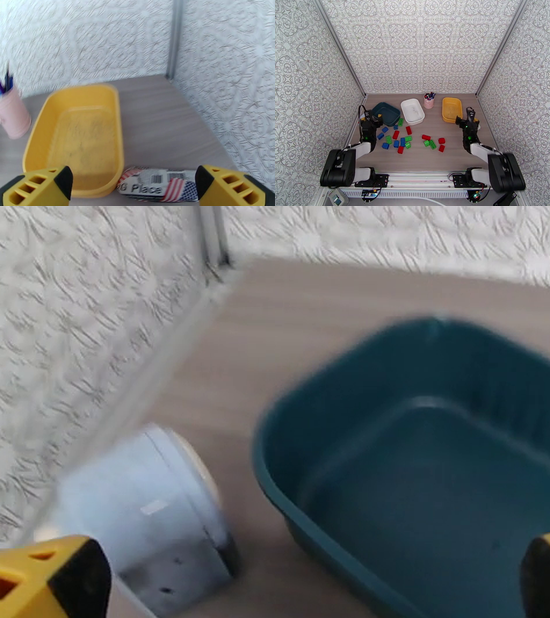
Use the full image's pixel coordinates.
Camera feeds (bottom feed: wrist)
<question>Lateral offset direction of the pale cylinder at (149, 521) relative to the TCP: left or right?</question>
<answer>left</answer>
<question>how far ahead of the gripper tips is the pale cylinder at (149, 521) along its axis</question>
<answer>6.8 centimeters</answer>
